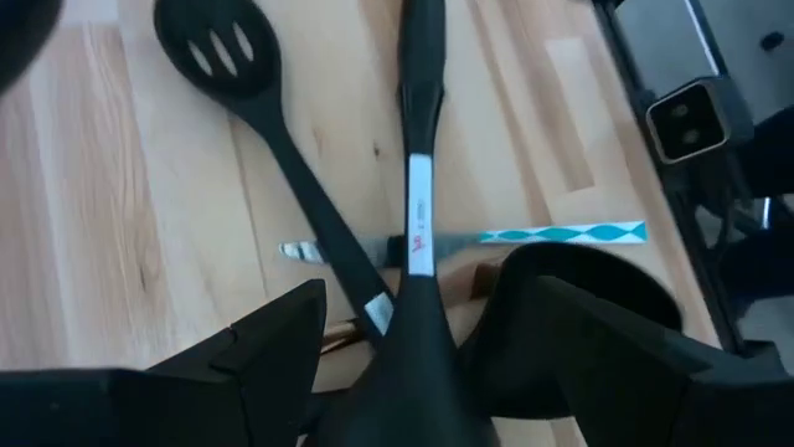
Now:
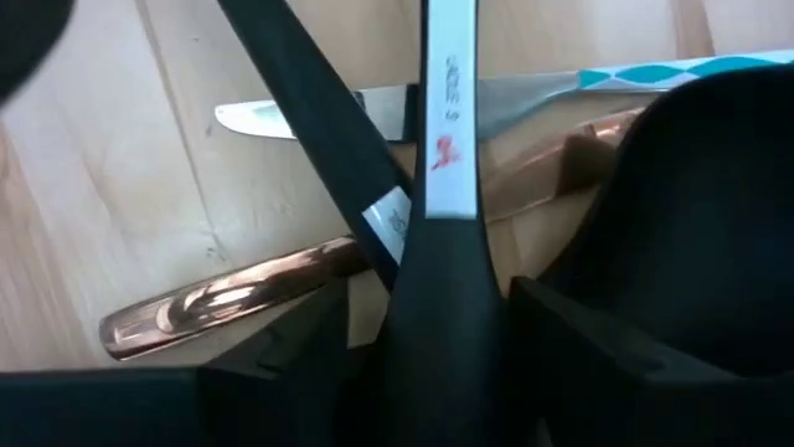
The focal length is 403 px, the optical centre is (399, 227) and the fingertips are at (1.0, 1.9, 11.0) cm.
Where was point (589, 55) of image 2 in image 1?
[484, 224]
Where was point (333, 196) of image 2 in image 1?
[346, 295]
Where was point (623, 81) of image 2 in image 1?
[501, 238]
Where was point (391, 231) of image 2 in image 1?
[380, 317]
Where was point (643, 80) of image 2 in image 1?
[511, 238]
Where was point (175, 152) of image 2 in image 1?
[254, 269]
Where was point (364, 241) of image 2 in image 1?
[363, 322]
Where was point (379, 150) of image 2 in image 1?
[372, 271]
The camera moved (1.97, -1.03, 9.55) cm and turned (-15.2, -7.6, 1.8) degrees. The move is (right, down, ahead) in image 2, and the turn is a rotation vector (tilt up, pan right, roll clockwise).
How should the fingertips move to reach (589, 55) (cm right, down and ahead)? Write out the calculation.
Match in image 1: (484, 224)
Lens distortion: small
With the camera's turn undone = (484, 224) rotated by (15.2, 7.6, -1.8) degrees = (545, 108)
Disparity in y = 108 − 55 = 53 px
Pixels from centre = 108 − 227 = -119 px
Depth = (focal length × move down − pixels from centre × move ahead) / disparity = (403 × (-1.03) − (-119) × 9.55) / 53 = (-415.09 − (-1136.45)) / 53 = 721.36 / 53 = 13.6 cm
Right of the camera = (x − centre x) × depth / focal length = (589 − 399) × 13.6 / 403 = 6.4 cm
Down from the camera = (y − centre y) × depth / focal length = (55 − 227) × 13.6 / 403 = -5.8 cm
Offset = (right, down, depth) − fingertips = (6.4, -5.8, 13.6) − (1.0, 1.9, 11.0) = (5.4, -7.7, 2.6) cm
Between the fingers? no
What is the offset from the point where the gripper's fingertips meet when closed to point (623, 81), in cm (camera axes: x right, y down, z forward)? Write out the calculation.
Match in image 1: (501, 238)
Lens distortion: small
With the camera's turn undone = (501, 238) rotated by (15.2, 7.6, -1.8) degrees = (563, 123)
Disparity in x = 563 − 623 = -60 px
Pixels from centre = 563 − 399 = 164 px
Depth = (focal length × move right − pixels from centre × move ahead) / disparity = (403 × 1.97 − 164 × 9.55) / (-60) = (793.91 − 1566.2) / (-60) = -772.29 / (-60) = 12.9 cm
Right of the camera = (x − centre x) × depth / focal length = (623 − 399) × 12.9 / 403 = 7.2 cm
Down from the camera = (y − centre y) × depth / focal length = (81 − 227) × 12.9 / 403 = -4.7 cm
Offset = (right, down, depth) − fingertips = (7.2, -4.7, 12.9) − (1.0, 1.9, 11.0) = (6.2, -6.6, 1.9) cm
Between the fingers? no
